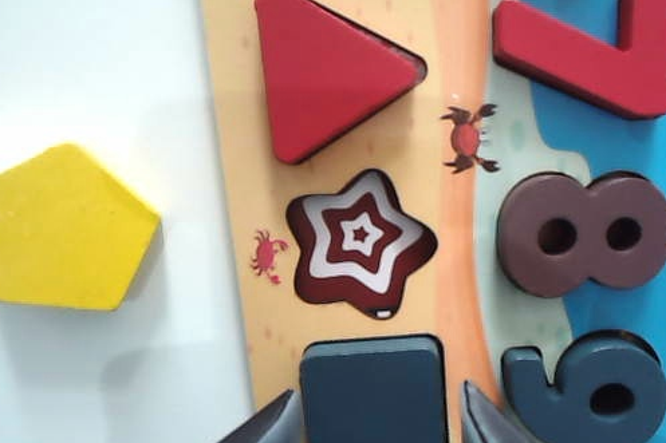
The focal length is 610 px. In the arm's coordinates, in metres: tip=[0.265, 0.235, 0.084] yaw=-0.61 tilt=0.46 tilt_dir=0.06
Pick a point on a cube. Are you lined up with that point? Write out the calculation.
Cube: pixel (374, 407)
Where the gripper would land: (378, 403)
Error right in the image ~ 0.000 m
Error up in the image ~ -0.001 m
Image right, in the arm's axes = (cos(yaw), sin(yaw)) = (cos(-0.61), sin(-0.61)) = (0.820, -0.573)
Image up, in the arm's axes = (-sin(yaw), cos(yaw)) = (0.573, 0.820)
Move = error right * image right + error up * image up = 0.000 * (0.820, -0.573) + (-0.001) * (0.573, 0.820) = (-0.001, -0.001) m
New position = tip + move = (0.265, 0.235) + (-0.001, -0.001) = (0.264, 0.234) m
Distance to move = sqrt((-0.001)**2 + (-0.001)**2) = 0.001 m
Lined up (within 0.02 m)? 0.001 < 0.02, so yes
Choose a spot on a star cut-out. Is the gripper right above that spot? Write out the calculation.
Star cut-out: pixel (361, 236)
Where the gripper would land: (378, 403)
Error right in the image ~ -0.001 m
Error up in the image ~ 0.037 m
Image right, in the arm's axes = (cos(yaw), sin(yaw)) = (cos(-0.61), sin(-0.61)) = (0.820, -0.573)
Image up, in the arm's axes = (-sin(yaw), cos(yaw)) = (0.573, 0.820)
Move = error right * image right + error up * image up = -0.001 * (0.820, -0.573) + 0.037 * (0.573, 0.820) = (0.020, 0.031) m
New position = tip + move = (0.265, 0.235) + (0.020, 0.031) = (0.285, 0.266) m
Distance to move = sqrt(0.020**2 + 0.031**2) = 0.037 m
Lined up (within 0.02 m)? 0.037 >= 0.02, so no
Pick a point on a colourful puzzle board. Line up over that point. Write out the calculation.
Colourful puzzle board: pixel (240, 138)
Where the gripper would land: (378, 403)
Error right in the image ~ -0.030 m
Error up in the image ~ 0.056 m
Image right, in the arm's axes = (cos(yaw), sin(yaw)) = (cos(-0.61), sin(-0.61)) = (0.820, -0.573)
Image up, in the arm's axes = (-sin(yaw), cos(yaw)) = (0.573, 0.820)
Move = error right * image right + error up * image up = -0.030 * (0.820, -0.573) + 0.056 * (0.573, 0.820) = (0.007, 0.063) m
New position = tip + move = (0.265, 0.235) + (0.007, 0.063) = (0.272, 0.298) m
Distance to move = sqrt(0.007**2 + 0.063**2) = 0.063 m
Already lined up (within 0.02 m)? 0.063 >= 0.02, so no
